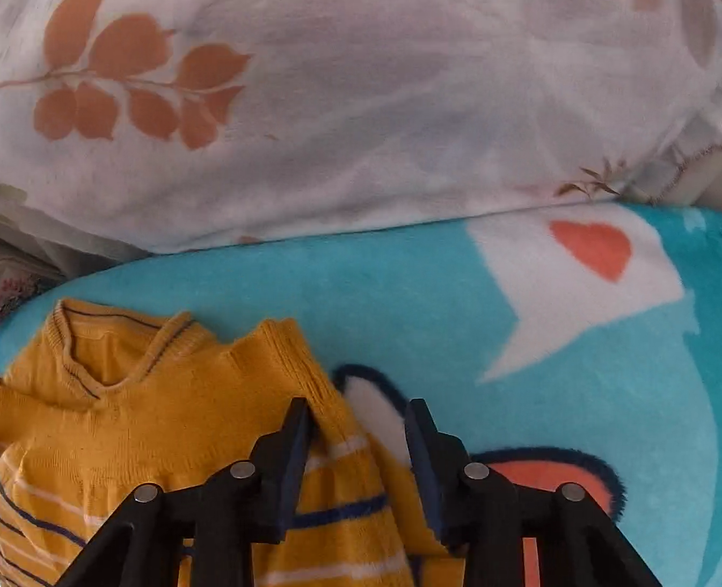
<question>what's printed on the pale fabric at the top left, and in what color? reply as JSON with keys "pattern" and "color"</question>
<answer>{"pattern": "leaves on a stem", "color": "orange-brown"}</answer>
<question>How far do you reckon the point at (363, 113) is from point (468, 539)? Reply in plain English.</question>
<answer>It's about 4.7 inches.</answer>
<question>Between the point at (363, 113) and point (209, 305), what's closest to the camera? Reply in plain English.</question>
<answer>Going with the point at (363, 113).</answer>
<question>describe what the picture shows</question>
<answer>A black two-jaw gripper is over a striped yellow knit garment lying on a blue fuzzy blanket, with a pale leaf-print fabric along the top.</answer>
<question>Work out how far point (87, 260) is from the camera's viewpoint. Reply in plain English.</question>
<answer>About 6.7 inches from the camera.</answer>
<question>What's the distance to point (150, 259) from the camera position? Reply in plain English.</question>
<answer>6.4 inches.</answer>
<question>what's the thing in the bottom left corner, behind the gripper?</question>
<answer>yellow knit sweater with stripes</answer>
